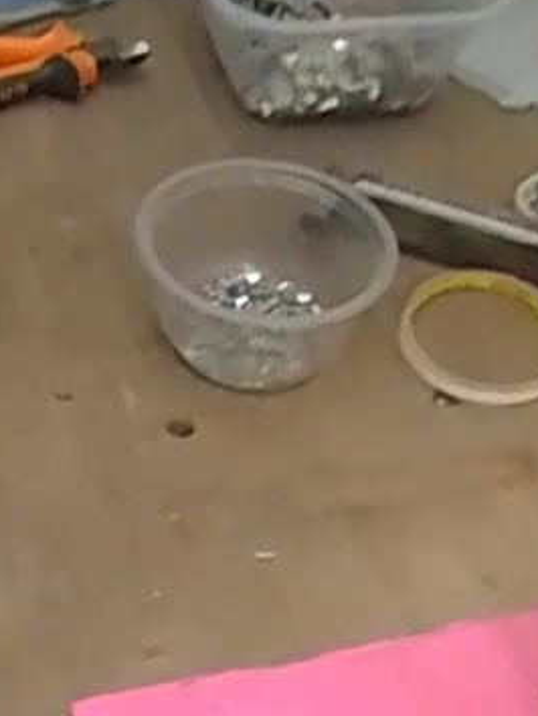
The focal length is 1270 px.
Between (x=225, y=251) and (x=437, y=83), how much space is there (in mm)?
206

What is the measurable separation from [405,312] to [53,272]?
176 mm

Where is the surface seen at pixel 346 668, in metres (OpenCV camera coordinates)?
(0.030, 0.118, 0.479)

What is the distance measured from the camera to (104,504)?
531 millimetres

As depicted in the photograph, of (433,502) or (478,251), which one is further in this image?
(478,251)

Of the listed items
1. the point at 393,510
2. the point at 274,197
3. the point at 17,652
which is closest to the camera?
the point at 17,652

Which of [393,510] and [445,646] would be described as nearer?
[445,646]

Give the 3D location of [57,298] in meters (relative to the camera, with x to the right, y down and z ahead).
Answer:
(-0.104, -0.029, 0.623)

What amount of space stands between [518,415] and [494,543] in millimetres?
79

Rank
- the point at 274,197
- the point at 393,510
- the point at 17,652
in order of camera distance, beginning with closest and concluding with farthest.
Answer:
the point at 17,652, the point at 393,510, the point at 274,197

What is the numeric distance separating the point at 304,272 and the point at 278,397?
8.7 centimetres

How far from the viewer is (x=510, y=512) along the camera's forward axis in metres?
0.556

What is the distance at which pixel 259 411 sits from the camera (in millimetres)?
581

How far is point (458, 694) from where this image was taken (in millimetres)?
476

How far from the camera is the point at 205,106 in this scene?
0.749 metres

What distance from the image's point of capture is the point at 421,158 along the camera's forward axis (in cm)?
76.2

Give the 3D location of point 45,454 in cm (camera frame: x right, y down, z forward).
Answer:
(-9.7, 4.2, 54.4)

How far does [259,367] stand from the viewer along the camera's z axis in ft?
1.946

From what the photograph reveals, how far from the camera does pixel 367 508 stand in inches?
21.70

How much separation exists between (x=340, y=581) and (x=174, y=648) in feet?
0.252

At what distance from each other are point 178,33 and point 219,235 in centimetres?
20.9

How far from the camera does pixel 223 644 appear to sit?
489mm

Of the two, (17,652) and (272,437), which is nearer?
(17,652)
